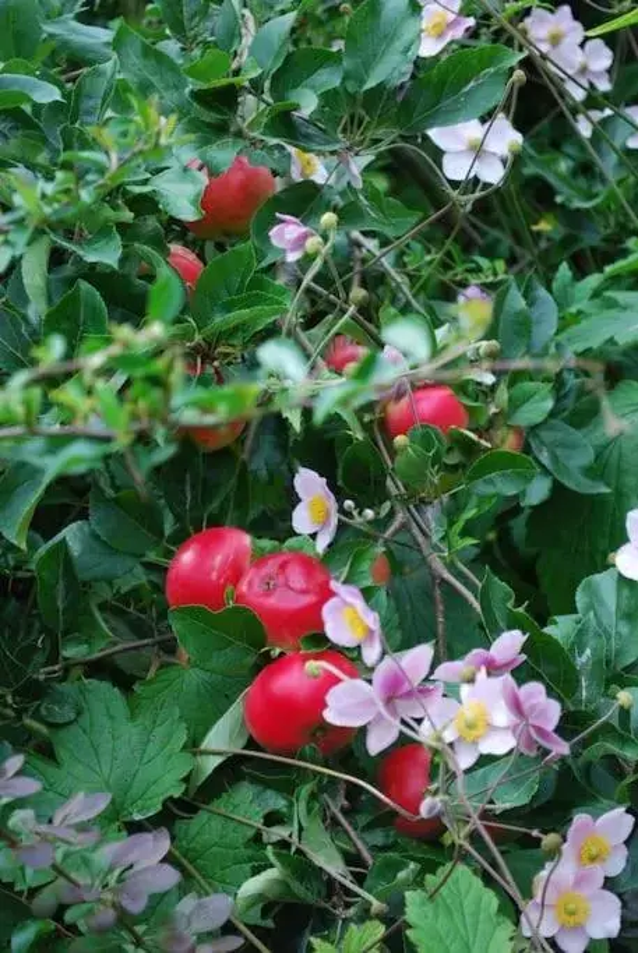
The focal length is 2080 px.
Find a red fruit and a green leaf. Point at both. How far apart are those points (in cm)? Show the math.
Red fruit: at (296, 703), depth ~ 117.0 cm
Green leaf: at (117, 754), depth ~ 120.4 cm
Difference across the image ~ 10.9 cm
Depth difference = 120.4 - 117.0 = 3.4 cm
Total distance = sqrt(difference across the image**2 + depth difference**2) = sqrt(10.9**2 + 3.4**2) = 11.4 cm
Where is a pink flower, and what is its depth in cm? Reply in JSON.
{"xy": [384, 698], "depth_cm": 113.5}
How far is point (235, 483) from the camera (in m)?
1.306
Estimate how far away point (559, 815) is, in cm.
121.8
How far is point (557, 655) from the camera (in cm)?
119.0
